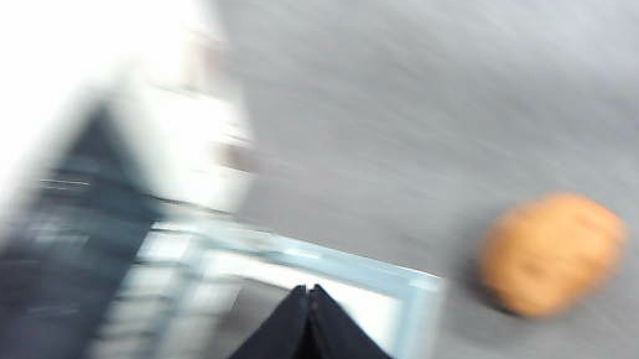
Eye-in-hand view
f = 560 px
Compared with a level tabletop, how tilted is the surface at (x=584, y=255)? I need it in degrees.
24
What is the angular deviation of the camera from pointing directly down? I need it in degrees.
37
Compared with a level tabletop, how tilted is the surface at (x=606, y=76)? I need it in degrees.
0
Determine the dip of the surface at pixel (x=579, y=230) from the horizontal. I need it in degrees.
4
